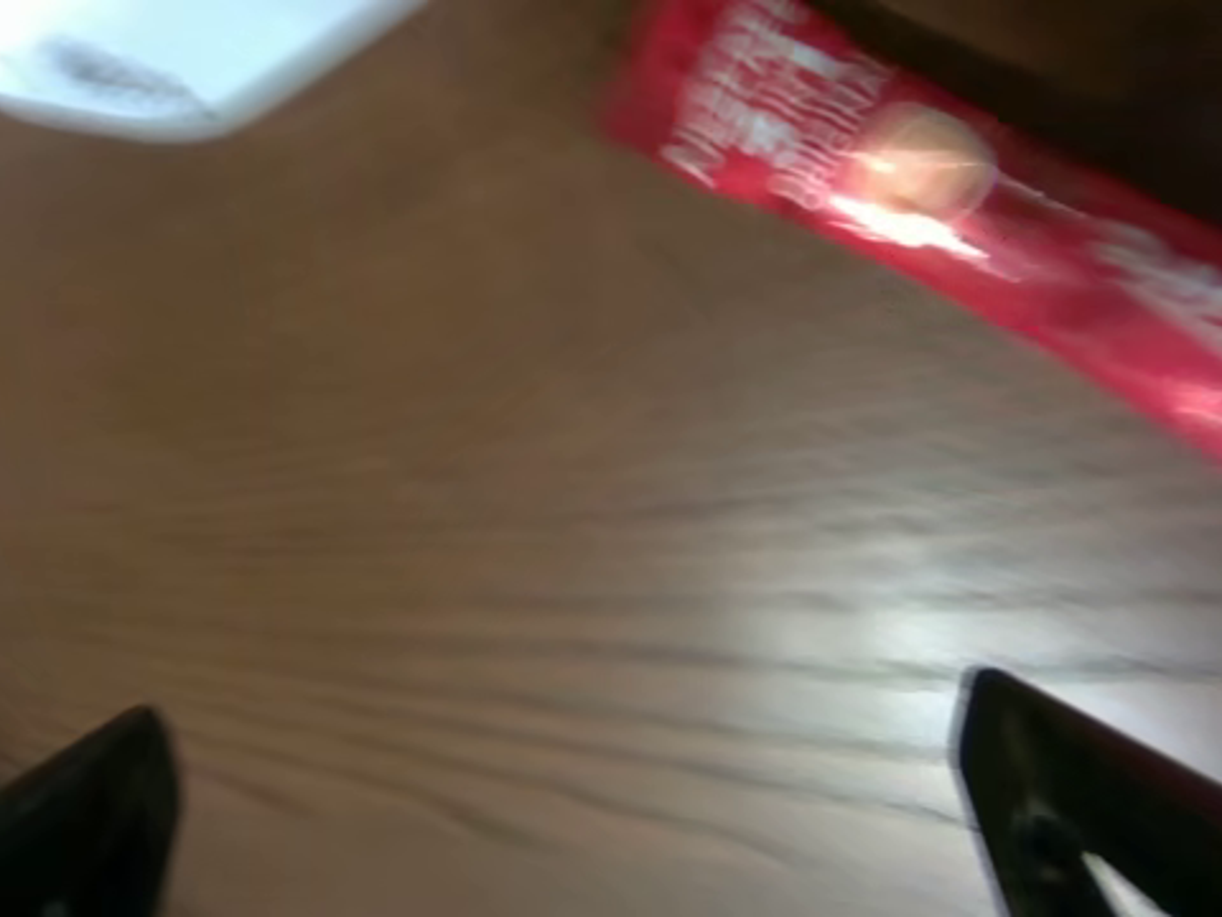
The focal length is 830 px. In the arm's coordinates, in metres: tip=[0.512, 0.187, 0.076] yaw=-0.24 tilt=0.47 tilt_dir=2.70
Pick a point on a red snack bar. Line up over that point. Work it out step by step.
Red snack bar: pixel (757, 103)
Going straight down, the gripper lands at: (729, 509)
Gap right in the picture ≈ 0.003 m
Gap up in the picture ≈ 0.074 m
Picture right, in the arm's axes = (cos(yaw), sin(yaw)) = (cos(-0.24), sin(-0.24)) = (0.971, -0.238)
Picture up, in the arm's axes = (-sin(yaw), cos(yaw)) = (0.238, 0.971)
Move = gap right × picture right + gap up × picture up = 0.003 × (0.971, -0.238) + 0.074 × (0.238, 0.971) = (0.021, 0.071) m
Goal = tip + move = (0.512, 0.187) + (0.021, 0.071) = (0.533, 0.258) m
Distance to move = √(0.021² + 0.071²) = 0.074 m
Lined up already (within 0.02 m)? 0.074 ≥ 0.02, so no
